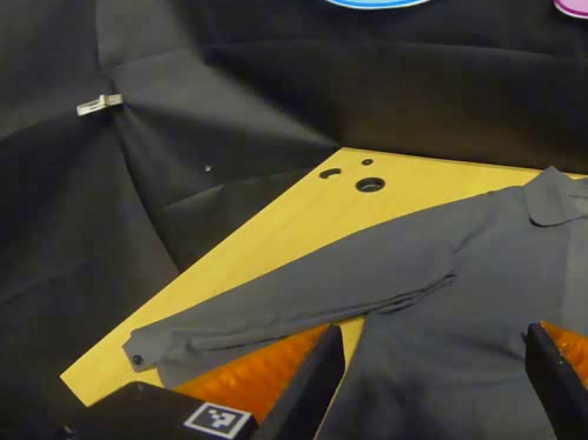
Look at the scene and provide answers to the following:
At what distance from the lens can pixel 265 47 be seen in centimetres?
66.0

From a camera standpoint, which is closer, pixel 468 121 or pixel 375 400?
pixel 375 400

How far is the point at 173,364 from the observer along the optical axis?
0.387 m

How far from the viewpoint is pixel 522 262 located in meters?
0.406

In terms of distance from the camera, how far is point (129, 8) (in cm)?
65.0

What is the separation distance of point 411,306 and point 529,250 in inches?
7.38

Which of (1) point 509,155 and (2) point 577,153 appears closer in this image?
(2) point 577,153

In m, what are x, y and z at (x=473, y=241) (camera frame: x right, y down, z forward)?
(0.236, 0.038, 0.465)

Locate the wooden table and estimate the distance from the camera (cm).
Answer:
[269,250], 56.3 cm

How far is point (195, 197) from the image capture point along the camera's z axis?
34.19 inches

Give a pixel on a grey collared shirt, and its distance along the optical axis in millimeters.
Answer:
[553, 297], 341 millimeters

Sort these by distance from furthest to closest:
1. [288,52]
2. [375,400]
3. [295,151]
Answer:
[295,151], [288,52], [375,400]

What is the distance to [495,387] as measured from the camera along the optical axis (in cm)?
26.8

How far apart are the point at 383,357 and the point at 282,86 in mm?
597

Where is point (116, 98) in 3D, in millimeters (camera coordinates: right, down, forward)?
(-409, -264, 721)

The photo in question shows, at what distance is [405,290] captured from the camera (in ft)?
1.363

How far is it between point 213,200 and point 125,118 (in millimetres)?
298

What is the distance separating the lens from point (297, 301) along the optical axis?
44.4cm

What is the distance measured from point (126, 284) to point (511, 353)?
802mm
